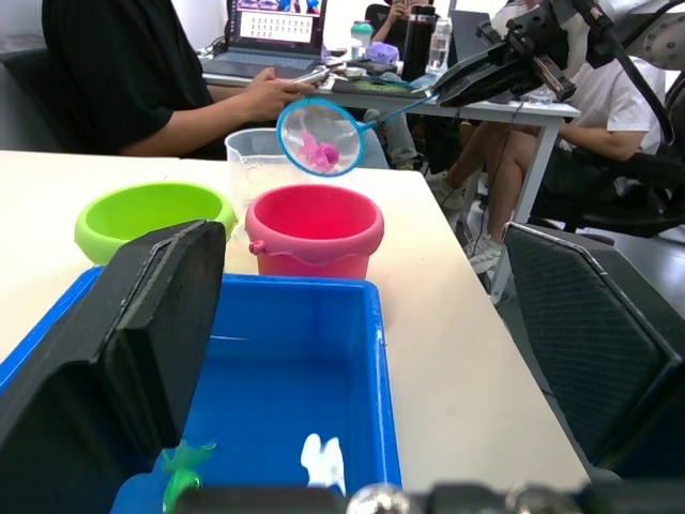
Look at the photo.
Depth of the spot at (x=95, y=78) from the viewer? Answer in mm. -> 784
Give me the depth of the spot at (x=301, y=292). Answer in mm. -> 279
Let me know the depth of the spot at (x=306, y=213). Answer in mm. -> 395
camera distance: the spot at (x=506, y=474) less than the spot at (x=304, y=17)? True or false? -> True.
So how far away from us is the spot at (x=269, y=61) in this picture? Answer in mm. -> 1379
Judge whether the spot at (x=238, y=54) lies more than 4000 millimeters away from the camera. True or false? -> False.
